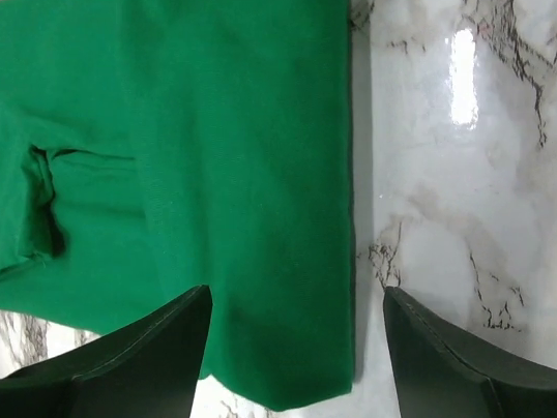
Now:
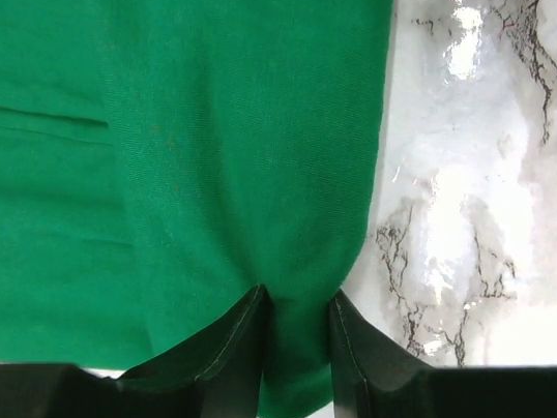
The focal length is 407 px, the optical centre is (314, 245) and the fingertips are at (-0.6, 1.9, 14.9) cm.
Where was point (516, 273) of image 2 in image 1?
[525, 301]
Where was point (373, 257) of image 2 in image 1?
[368, 274]
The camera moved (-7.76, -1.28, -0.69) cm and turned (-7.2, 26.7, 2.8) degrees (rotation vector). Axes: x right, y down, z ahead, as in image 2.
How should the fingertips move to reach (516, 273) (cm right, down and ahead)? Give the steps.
Same point in image 1: (525, 301)
Lens distortion: small
Corrected for the turn = (525, 301) rotated by (7.2, -26.7, -2.8) degrees = (319, 241)
Disparity in x = 319 - 516 = -197 px
Pixels from centre = 319 - 314 = 5 px
Depth = (focal length · move right - pixels from centre · move ahead) / disparity = (407 · (-7.76) - 5 · (-0.69)) / (-197) = (-3158.32 - (-3.45)) / (-197) = -3154.87 / (-197) = 16.0 cm
Right of the camera = (x - centre x) · depth / focal length = (516 - 314) · 16.0 / 407 = 7.9 cm
Down from the camera = (y - centre y) · depth / focal length = (273 - 245) · 16.0 / 407 = 1.1 cm
Offset = (right, down, depth) - fingertips = (7.9, 1.1, 16.0) - (-0.6, 1.9, 14.9) = (8.5, -0.8, 1.1) cm
Between the fingers? no
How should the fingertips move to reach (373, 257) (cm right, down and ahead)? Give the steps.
Same point in image 1: (368, 274)
Lens distortion: small
Corrected for the turn = (368, 274) rotated by (7.2, -26.7, -2.8) degrees = (173, 224)
Disparity in x = 173 - 373 = -200 px
Pixels from centre = 173 - 314 = -141 px
Depth = (focal length · move right - pixels from centre · move ahead) / disparity = (407 · (-7.76) - (-141) · (-0.69)) / (-200) = (-3158.32 - 97.29) / (-200) = -3255.61 / (-200) = 16.3 cm
Right of the camera = (x - centre x) · depth / focal length = (373 - 314) · 16.3 / 407 = 2.4 cm
Down from the camera = (y - centre y) · depth / focal length = (257 - 245) · 16.3 / 407 = 0.5 cm
Offset = (right, down, depth) - fingertips = (2.4, 0.5, 16.3) - (-0.6, 1.9, 14.9) = (3.0, -1.4, 1.4) cm
Between the fingers? no
